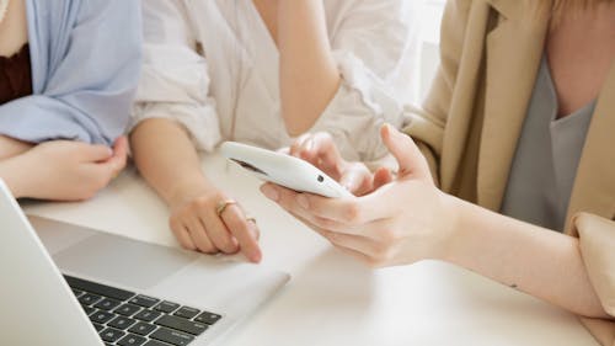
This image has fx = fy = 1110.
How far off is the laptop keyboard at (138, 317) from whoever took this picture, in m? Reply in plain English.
In camera coordinates, the laptop keyboard at (138, 317) has a depth of 1.135 m.

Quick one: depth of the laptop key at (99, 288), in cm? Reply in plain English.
The estimated depth of the laptop key at (99, 288) from the camera is 119.6 cm.

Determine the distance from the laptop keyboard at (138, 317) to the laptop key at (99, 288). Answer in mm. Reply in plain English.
The actual distance between the laptop keyboard at (138, 317) and the laptop key at (99, 288) is close to 83 mm.

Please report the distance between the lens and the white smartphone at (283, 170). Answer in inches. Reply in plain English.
Looking through the camera, the white smartphone at (283, 170) is about 41.2 in away.

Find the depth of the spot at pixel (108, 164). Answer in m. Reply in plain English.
The estimated depth of the spot at pixel (108, 164) from the camera is 1.486 m.

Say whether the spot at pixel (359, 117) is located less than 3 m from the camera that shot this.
yes

